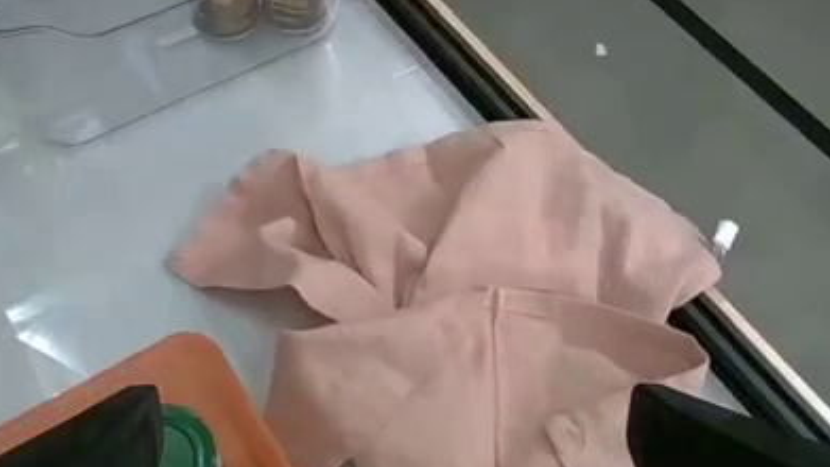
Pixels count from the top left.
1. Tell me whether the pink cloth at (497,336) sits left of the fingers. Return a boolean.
False
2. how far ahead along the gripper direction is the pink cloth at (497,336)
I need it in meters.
0.265 m.
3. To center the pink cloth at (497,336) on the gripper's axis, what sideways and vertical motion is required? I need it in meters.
0.081 m right, 0.103 m down.
